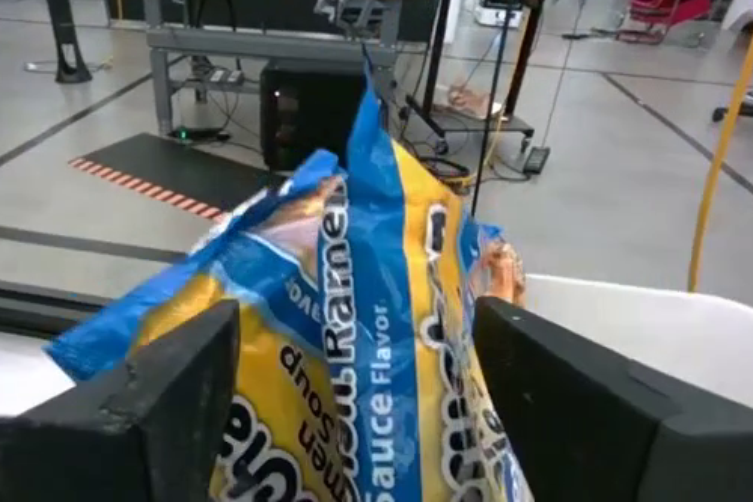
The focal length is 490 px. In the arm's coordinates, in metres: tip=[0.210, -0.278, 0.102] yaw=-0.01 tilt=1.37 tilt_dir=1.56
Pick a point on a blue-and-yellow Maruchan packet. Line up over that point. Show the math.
Blue-and-yellow Maruchan packet: at (423, 446)
Spot straight below the gripper: (354, 316)
Error right in the image ≈ 0.011 m
Error up in the image ≈ -0.025 m
Image right, in the arm's axes = (cos(yaw), sin(yaw)) = (cos(-0.01), sin(-0.01)) = (1.000, -0.010)
Image up, in the arm's axes = (-sin(yaw), cos(yaw)) = (0.010, 1.000)
Move = error right × image right + error up × image up = 0.011 × (1.000, -0.010) + (-0.025) × (0.010, 1.000) = (0.011, -0.025) m
Target = tip + move = (0.210, -0.278) + (0.011, -0.025) = (0.221, -0.303) m
Length of the move = √(0.011² + (-0.025)²) = 0.027 m
Lined up to begin with (within 0.02 m)? 0.027 ≥ 0.02, so no
